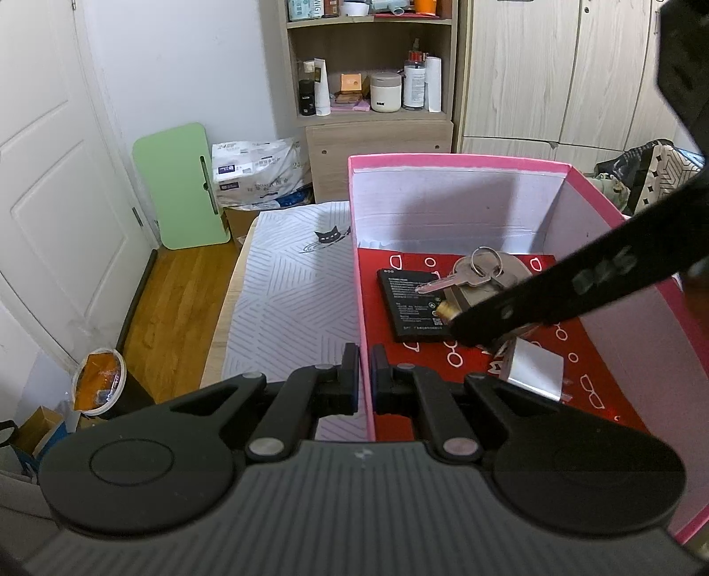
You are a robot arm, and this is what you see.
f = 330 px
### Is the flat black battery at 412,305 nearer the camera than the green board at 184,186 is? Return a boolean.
true

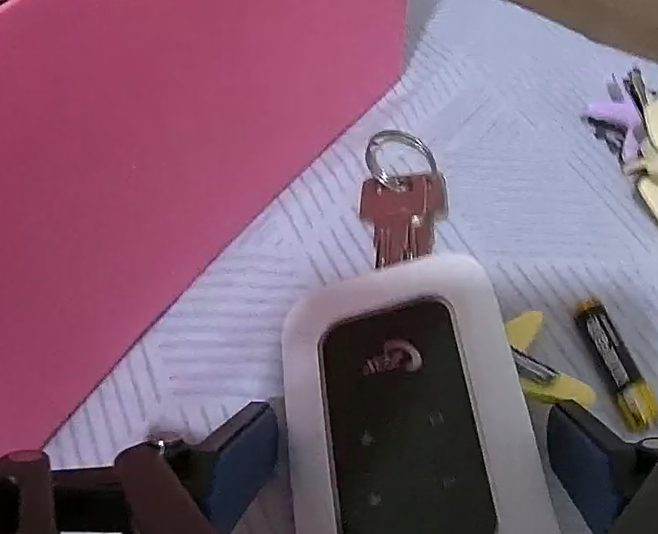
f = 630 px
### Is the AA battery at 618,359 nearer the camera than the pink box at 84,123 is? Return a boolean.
false

